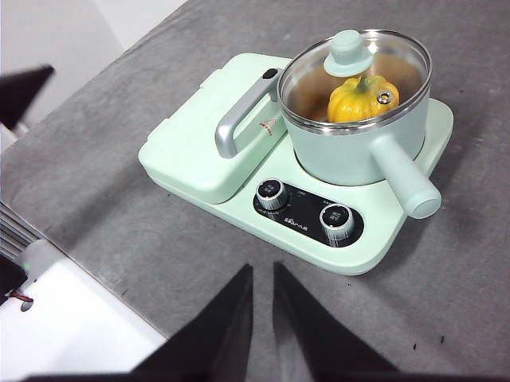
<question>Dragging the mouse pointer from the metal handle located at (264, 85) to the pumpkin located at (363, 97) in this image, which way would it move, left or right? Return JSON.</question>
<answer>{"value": "right"}</answer>
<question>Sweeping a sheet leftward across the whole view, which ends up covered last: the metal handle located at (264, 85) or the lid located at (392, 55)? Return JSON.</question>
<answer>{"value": "the metal handle"}</answer>
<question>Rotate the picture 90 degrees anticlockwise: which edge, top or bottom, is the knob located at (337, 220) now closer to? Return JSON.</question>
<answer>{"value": "top"}</answer>
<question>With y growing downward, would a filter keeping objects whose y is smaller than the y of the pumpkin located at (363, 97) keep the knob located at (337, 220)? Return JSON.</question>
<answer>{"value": "no"}</answer>
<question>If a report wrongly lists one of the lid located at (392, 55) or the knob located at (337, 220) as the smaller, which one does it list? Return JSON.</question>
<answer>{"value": "the lid"}</answer>
